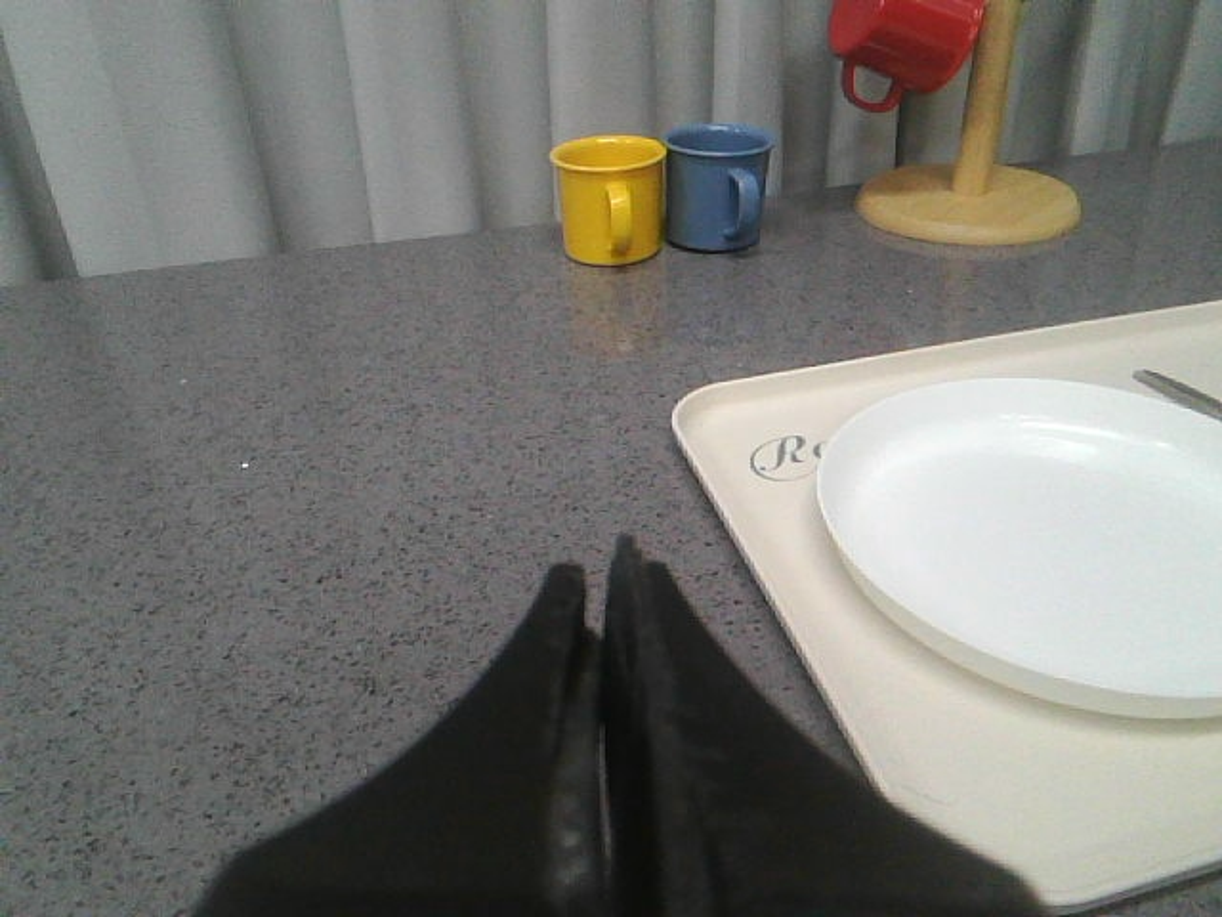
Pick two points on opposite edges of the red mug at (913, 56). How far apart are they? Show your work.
Physical size: about 7.6 cm
Endpoints: (839, 56), (967, 56)
Size in pixels = 967 - 839 = 128 px
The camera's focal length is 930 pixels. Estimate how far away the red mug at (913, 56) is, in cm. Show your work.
Depth = focal length * physical size / size in pixels = 930 * 7.6 / 128 = 55.2 cm
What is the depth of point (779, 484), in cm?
39.5
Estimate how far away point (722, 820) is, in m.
0.064
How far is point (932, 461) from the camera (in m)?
0.400
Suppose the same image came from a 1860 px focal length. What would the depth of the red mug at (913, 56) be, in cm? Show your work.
Depth = focal length * physical size / size in pixels = 1860 * 7.6 / 128 = 110.4 cm
